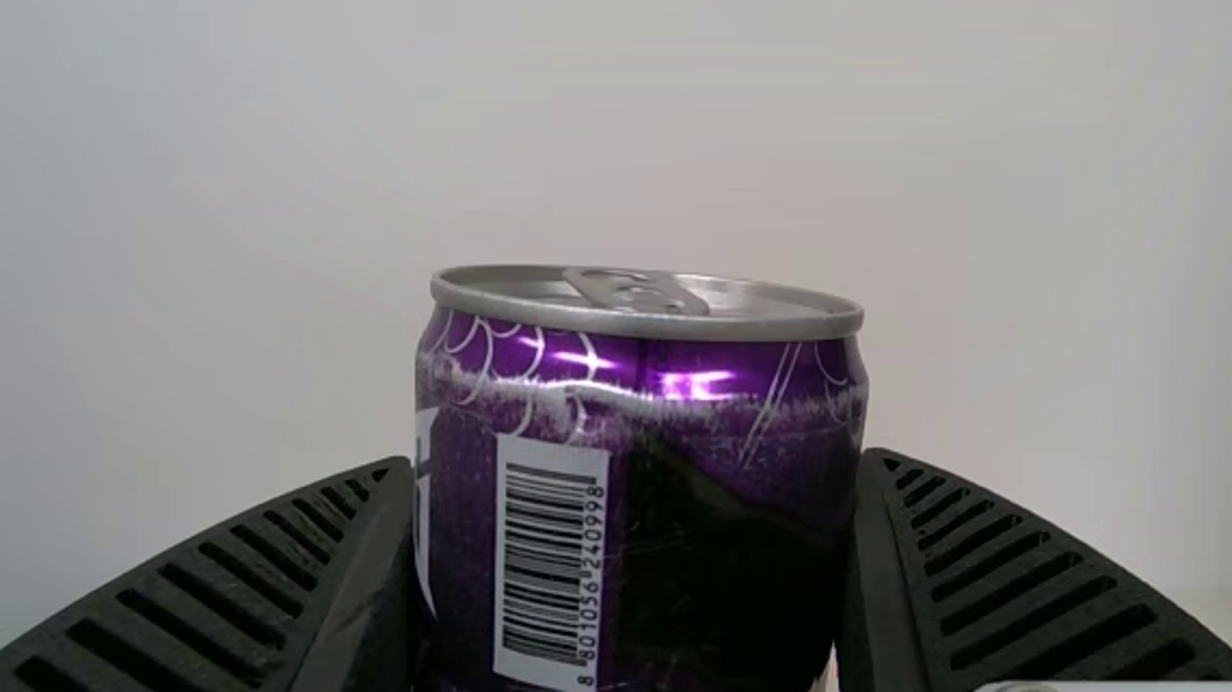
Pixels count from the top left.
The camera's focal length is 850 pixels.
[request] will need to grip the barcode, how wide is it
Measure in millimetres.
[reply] 12 mm
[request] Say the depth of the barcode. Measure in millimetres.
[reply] 87 mm
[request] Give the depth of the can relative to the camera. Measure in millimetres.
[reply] 85 mm
